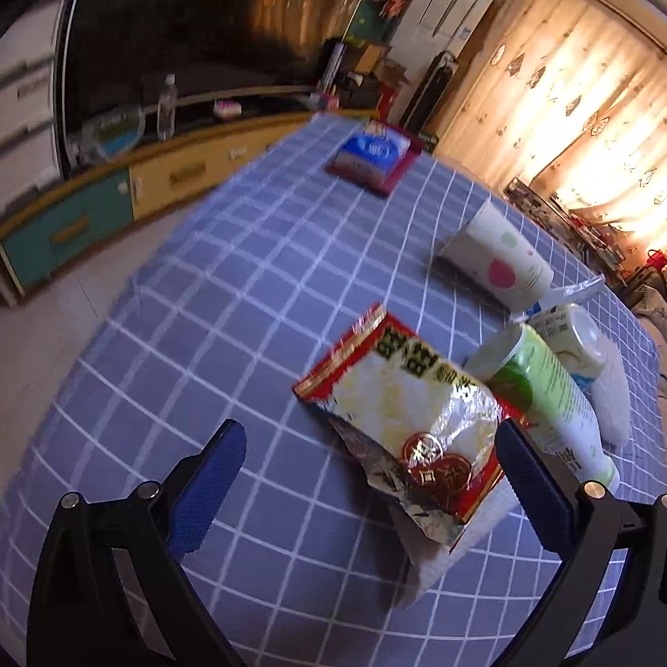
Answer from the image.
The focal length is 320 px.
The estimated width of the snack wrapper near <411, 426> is 5.8 centimeters.
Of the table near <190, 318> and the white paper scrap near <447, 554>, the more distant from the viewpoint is the table.
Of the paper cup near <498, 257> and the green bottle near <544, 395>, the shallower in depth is the green bottle.
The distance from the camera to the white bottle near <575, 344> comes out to 18.3 centimeters.
